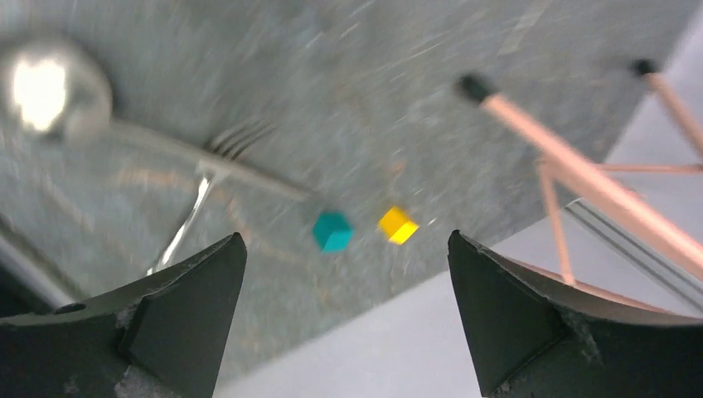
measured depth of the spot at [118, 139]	19.8 centimetres.
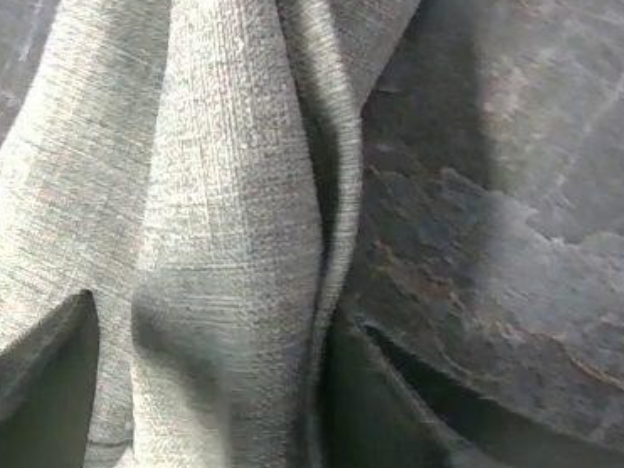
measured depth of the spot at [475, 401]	9.3 centimetres.
